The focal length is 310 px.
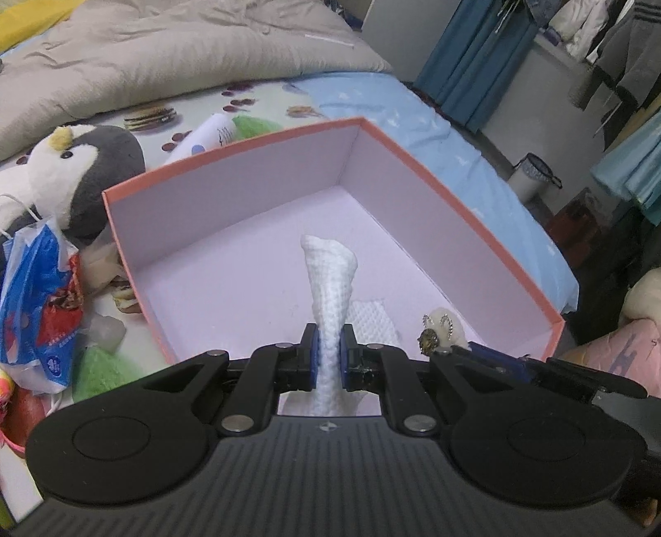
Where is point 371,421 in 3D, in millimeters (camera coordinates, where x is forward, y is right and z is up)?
(61, 9, -36)

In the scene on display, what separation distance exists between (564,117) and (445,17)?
1.053m

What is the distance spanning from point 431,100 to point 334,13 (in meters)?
1.433

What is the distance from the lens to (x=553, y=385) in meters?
0.152

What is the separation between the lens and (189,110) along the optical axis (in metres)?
0.449

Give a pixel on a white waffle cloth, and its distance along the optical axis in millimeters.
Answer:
[330,284], 160 millimeters

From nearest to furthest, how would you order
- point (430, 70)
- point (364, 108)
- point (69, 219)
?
point (69, 219) → point (364, 108) → point (430, 70)

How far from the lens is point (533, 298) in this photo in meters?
0.273

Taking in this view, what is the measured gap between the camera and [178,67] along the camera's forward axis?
413 millimetres

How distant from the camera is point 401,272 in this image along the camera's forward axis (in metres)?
0.379

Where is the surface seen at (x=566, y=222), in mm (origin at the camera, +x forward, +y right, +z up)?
(1187, 1163, 183)

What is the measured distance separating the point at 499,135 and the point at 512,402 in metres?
2.375

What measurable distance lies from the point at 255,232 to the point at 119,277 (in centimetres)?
16.9

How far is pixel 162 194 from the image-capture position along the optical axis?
0.794ft

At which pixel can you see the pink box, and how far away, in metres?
[392,213], 0.389 metres

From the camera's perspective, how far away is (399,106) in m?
0.665

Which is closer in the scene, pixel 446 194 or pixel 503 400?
pixel 503 400

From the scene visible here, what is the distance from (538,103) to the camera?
152.5 cm

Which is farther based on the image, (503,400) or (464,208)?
(464,208)
